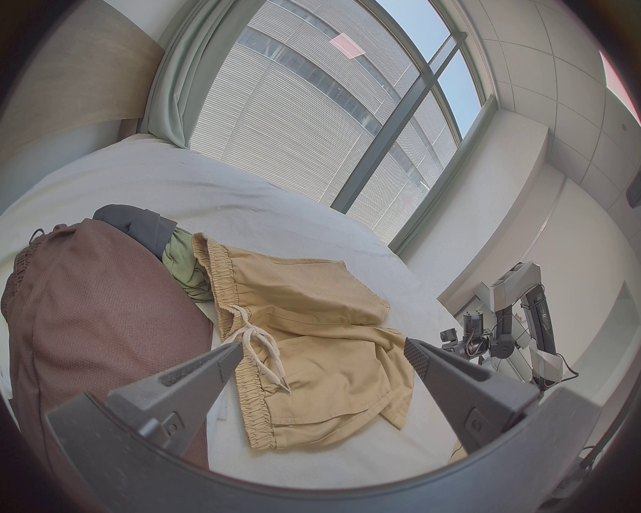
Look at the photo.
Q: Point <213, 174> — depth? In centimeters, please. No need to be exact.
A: 62 centimeters.
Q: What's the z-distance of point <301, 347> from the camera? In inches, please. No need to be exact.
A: 10 inches.
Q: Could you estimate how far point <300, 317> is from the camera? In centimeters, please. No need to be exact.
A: 28 centimeters.
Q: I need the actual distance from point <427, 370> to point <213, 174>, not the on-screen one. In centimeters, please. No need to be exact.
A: 85 centimeters.
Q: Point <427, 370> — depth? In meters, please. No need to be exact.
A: 0.06 meters.
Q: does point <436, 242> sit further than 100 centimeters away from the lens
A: Yes.
